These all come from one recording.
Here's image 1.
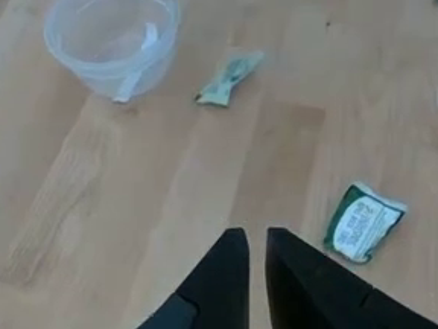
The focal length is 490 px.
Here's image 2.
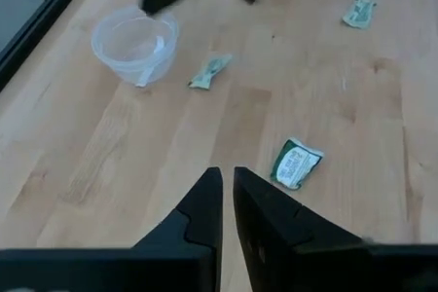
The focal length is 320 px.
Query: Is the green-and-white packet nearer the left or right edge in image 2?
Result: right
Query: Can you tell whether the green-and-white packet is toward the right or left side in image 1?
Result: right
